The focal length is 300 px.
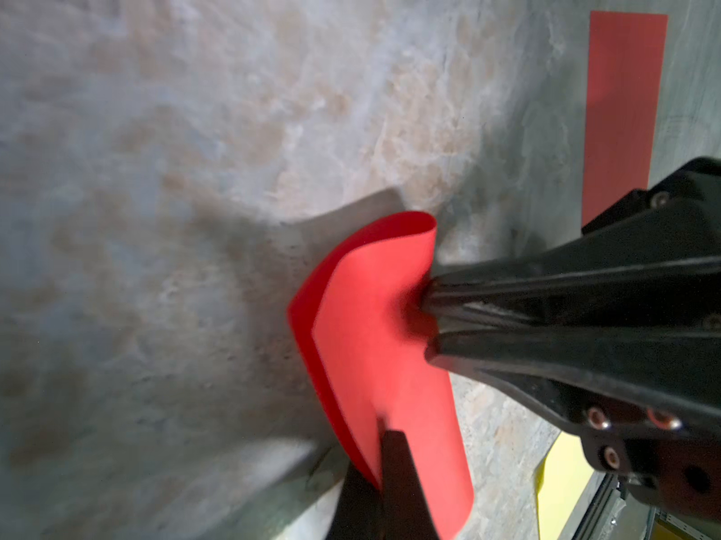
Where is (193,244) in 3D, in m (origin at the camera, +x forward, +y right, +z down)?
(0.063, -0.033, -0.005)

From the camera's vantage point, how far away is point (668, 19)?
18.8 centimetres

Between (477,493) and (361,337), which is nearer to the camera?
(361,337)

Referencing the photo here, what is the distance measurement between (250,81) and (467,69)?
72 millimetres

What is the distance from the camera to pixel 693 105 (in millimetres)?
261

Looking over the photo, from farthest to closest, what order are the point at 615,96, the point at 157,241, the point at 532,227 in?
the point at 615,96 → the point at 532,227 → the point at 157,241

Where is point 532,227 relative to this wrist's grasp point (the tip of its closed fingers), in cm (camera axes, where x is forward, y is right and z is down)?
(4.2, 7.4, -7.1)

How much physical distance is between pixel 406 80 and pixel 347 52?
0.77 inches

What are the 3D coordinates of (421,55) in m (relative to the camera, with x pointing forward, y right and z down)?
(0.088, 0.018, -0.058)

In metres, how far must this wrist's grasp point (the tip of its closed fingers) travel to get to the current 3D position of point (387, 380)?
0.020

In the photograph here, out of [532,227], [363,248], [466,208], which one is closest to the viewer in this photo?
[363,248]

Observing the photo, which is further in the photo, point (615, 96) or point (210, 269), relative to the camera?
point (615, 96)

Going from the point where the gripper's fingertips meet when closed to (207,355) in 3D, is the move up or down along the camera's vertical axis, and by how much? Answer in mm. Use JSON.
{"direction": "up", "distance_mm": 35}

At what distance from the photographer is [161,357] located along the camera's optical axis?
0.208ft

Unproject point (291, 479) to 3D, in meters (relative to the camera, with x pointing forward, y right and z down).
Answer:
(0.085, -0.019, 0.055)

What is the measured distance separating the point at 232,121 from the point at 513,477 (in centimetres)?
21.4

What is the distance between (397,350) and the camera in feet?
0.309

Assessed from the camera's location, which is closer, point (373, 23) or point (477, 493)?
point (373, 23)

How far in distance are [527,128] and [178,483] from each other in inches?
6.14

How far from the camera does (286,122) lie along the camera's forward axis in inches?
2.75

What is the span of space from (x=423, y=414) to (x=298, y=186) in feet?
0.278

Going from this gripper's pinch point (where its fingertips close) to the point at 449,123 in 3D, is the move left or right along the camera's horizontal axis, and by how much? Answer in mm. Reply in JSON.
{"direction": "right", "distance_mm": 23}

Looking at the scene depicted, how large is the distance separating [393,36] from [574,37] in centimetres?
10.6

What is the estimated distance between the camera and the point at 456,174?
0.102 metres

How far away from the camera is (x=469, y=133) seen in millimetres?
103

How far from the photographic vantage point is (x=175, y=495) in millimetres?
69

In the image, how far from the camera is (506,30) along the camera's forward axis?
0.105 metres
